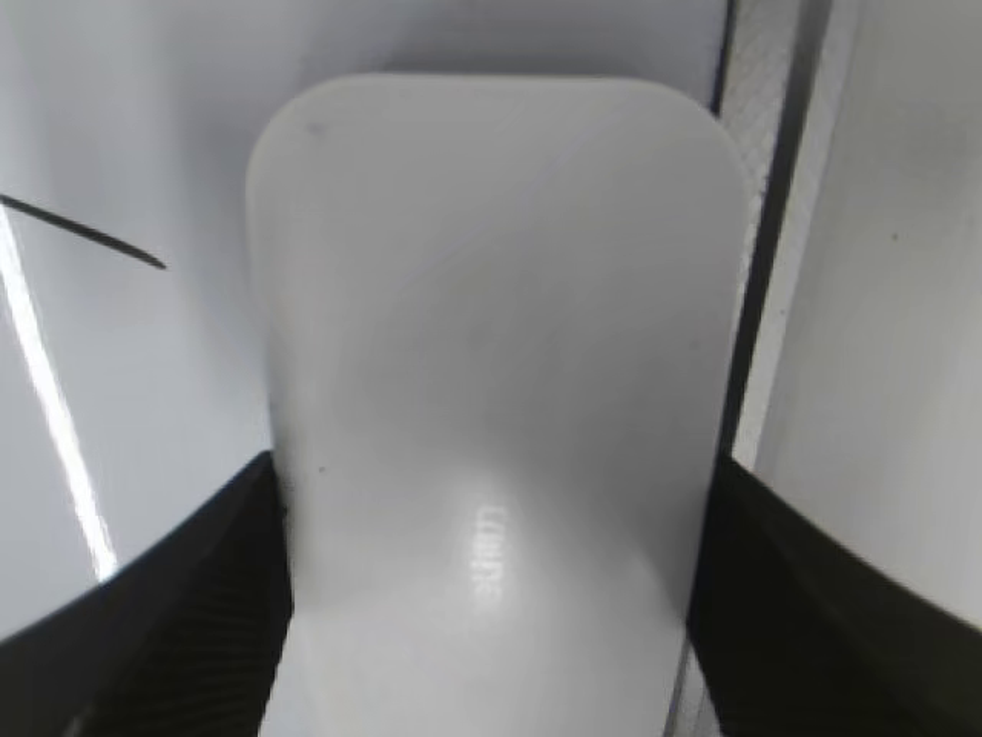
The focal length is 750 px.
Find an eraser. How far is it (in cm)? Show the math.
Pixel: (491, 307)
Edges: (270, 405), (721, 405)
Size in the image = 721 - 270 = 451 px
Real size ≈ 6.2 cm
Depth = focal length * real size / size in the image = 750 * 6.2 / 451 = 10.3 cm
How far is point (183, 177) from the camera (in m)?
0.119
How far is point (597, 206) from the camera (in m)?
0.094
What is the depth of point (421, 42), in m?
0.111
